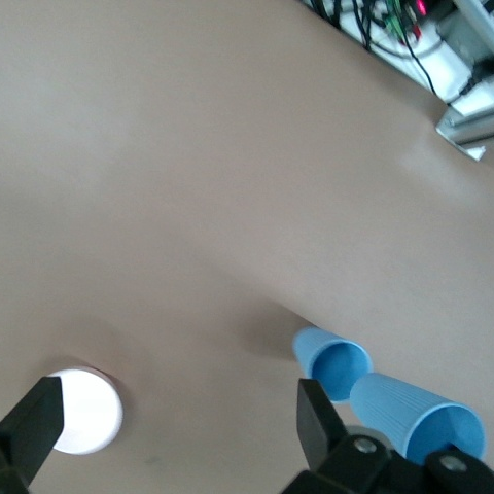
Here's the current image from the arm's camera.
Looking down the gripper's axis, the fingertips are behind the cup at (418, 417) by 17.9cm.
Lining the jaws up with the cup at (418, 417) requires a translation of 19.9cm to the right and 10.1cm down.
